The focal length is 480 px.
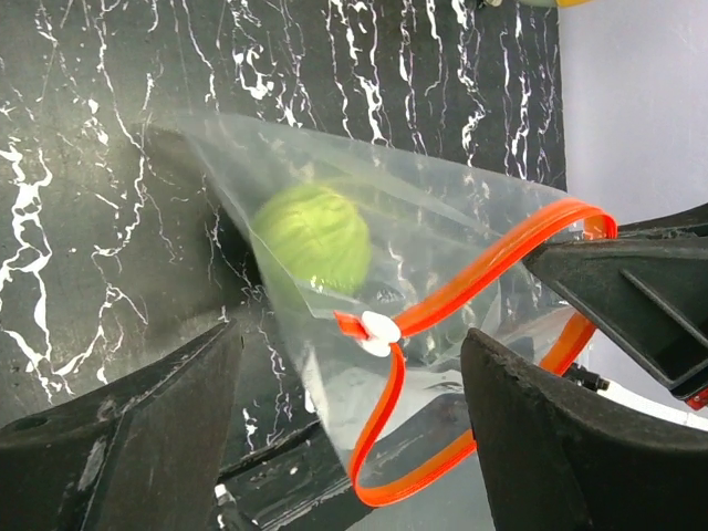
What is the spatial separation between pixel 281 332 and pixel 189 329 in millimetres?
85

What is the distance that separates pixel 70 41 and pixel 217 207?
150 millimetres

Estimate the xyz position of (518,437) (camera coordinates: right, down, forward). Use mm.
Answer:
(32, 33, 92)

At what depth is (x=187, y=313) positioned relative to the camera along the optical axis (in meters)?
0.39

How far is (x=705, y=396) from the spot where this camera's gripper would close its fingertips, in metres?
0.16

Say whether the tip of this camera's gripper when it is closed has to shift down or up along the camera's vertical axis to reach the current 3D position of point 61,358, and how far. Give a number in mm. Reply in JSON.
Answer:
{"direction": "down", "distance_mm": 45}

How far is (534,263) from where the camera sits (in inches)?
7.72

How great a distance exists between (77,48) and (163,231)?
0.14m

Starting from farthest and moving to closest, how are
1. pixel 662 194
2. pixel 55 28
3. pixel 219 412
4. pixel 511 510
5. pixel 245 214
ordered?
pixel 662 194 → pixel 245 214 → pixel 55 28 → pixel 219 412 → pixel 511 510

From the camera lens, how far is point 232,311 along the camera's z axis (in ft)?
1.34

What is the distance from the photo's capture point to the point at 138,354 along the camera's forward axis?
1.188 ft

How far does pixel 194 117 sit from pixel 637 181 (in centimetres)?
64.7

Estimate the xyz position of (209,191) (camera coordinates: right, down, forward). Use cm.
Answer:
(-11.7, -6.0, 39.0)

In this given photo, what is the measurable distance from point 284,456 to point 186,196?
0.26 m

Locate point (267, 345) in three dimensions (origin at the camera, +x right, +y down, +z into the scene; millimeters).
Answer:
(-79, 72, 433)

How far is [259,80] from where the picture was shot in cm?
41.2

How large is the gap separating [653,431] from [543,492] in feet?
0.08

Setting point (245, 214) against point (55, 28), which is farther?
point (245, 214)

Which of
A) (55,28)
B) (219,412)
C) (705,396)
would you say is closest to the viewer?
(219,412)

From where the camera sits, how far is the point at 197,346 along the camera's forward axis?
116 millimetres

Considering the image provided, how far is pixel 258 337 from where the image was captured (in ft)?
1.40

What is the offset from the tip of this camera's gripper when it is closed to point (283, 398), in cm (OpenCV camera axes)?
(-6.4, 10.5, 29.9)

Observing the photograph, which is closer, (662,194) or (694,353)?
(694,353)

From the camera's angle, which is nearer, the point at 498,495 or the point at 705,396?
the point at 498,495

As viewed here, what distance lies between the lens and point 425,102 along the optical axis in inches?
21.38

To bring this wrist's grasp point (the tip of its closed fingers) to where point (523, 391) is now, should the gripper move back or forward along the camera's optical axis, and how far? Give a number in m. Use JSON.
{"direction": "back", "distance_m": 0.060}

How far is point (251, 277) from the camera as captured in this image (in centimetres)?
41.9
